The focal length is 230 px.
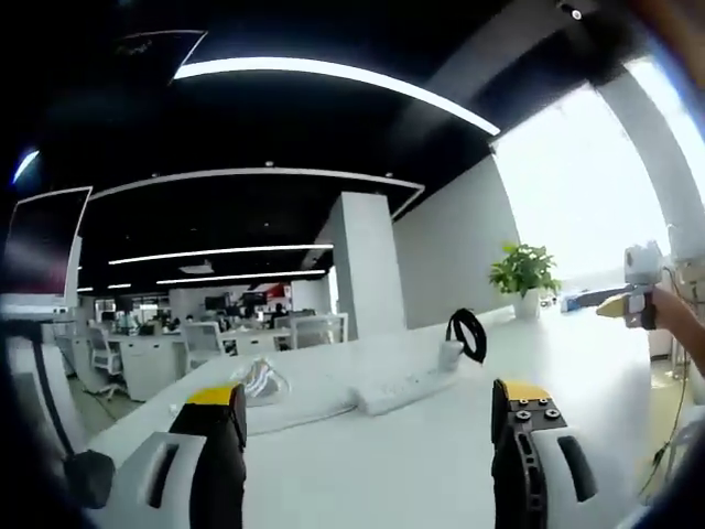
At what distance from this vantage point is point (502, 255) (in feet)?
8.026

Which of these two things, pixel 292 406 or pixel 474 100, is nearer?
pixel 292 406

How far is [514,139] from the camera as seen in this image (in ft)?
6.373

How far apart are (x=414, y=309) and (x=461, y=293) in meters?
1.242

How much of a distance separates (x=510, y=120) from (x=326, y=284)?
205.68 inches

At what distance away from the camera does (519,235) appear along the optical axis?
7.170 feet

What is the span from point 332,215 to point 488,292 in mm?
3031

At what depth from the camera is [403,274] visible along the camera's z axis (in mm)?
4579

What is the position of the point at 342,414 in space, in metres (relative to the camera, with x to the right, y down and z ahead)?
(-0.032, 0.203, 0.305)

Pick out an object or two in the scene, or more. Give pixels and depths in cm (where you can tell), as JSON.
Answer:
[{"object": "power strip", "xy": [405, 388], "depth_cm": 33.0}, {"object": "charger", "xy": [451, 353], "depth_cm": 37.6}, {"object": "crumpled clear plastic bag", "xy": [260, 382]}, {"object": "white desk", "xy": [364, 474], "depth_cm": 15.8}]

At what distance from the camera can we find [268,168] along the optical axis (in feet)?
8.735

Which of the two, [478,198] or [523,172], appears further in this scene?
[478,198]

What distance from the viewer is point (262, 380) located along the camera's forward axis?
0.416m

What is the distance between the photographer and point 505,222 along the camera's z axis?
236.8cm

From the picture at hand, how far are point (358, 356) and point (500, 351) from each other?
1.466 ft

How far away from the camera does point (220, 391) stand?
85mm

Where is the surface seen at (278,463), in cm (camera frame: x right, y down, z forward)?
(-8.9, 19.2, 17.4)

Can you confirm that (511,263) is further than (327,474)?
Yes
